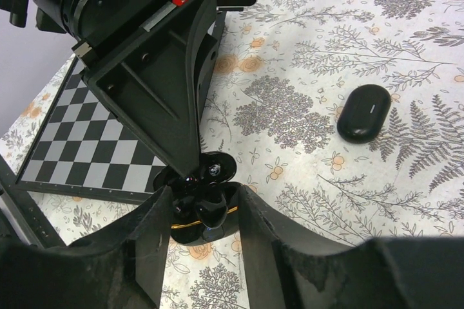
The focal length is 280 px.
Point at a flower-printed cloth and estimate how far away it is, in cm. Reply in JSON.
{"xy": [308, 48], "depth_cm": 35.8}
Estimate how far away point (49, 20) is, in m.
0.227
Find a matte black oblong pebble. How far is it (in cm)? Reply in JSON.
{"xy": [363, 115], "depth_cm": 27.0}
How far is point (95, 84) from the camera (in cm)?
16.4
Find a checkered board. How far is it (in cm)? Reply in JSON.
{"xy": [89, 161], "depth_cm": 39.9}
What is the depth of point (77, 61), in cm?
54.1
